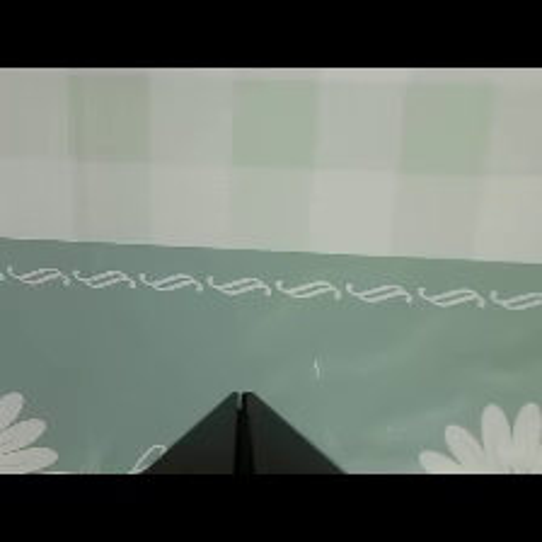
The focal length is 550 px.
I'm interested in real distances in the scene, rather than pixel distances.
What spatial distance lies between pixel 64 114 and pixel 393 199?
17.1 cm

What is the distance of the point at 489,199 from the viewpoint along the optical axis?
10.90 inches

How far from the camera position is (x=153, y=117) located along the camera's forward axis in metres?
0.276

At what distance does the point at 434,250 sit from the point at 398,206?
30 mm

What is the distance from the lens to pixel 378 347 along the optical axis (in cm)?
30.0

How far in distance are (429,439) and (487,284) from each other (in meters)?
0.092

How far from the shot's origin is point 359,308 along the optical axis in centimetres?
29.5

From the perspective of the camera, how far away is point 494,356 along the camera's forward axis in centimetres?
29.7

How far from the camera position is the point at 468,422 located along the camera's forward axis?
30.8 cm

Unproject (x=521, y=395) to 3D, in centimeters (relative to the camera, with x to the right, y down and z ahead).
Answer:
(15.5, 5.1, 30.1)

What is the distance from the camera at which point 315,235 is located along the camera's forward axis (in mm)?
287

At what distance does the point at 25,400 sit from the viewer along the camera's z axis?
0.322 metres

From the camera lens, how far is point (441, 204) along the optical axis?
0.916ft

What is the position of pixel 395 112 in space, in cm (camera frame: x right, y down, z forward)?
(7.7, -9.1, 26.9)

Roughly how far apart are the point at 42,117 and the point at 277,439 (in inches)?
8.35

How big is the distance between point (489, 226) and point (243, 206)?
12.5cm

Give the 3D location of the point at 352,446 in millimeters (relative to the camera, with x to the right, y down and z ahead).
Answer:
(67, 83, 317)

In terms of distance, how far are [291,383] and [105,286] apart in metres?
0.116
